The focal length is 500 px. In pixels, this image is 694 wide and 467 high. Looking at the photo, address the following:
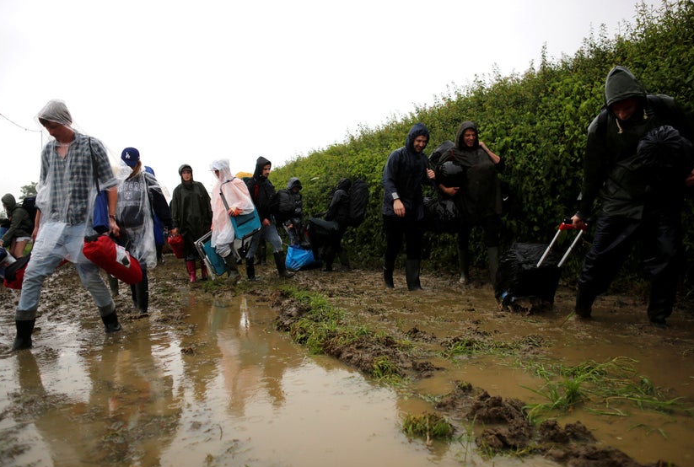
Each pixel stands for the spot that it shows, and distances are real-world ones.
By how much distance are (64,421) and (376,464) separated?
1860 mm

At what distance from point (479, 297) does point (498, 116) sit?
3514 mm

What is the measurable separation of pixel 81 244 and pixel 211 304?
213cm

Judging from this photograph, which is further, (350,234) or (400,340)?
(350,234)

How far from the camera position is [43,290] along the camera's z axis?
938cm

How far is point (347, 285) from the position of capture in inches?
304

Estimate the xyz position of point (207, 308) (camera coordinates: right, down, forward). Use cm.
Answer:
(-176, 95, 637)

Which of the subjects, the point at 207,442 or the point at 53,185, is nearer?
the point at 207,442

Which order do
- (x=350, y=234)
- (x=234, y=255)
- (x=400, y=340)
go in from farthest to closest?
(x=350, y=234), (x=234, y=255), (x=400, y=340)

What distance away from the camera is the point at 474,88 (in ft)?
39.8

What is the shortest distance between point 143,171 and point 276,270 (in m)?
4.37

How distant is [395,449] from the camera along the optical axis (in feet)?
7.66

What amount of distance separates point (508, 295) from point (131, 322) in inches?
167

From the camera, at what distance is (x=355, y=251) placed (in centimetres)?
1046

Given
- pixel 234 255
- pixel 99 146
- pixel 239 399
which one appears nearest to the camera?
pixel 239 399

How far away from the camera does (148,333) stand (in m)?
5.16

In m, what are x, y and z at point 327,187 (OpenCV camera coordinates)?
(-0.45, -1.07, 11.66)

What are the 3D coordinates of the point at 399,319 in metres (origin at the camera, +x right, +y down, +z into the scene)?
(0.53, 0.87, 5.12)

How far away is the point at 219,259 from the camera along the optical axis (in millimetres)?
8517

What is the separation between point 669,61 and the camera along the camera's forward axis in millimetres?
5219

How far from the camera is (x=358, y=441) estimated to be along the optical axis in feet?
8.02

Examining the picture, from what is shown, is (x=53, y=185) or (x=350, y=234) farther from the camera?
(x=350, y=234)

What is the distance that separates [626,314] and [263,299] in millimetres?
4267
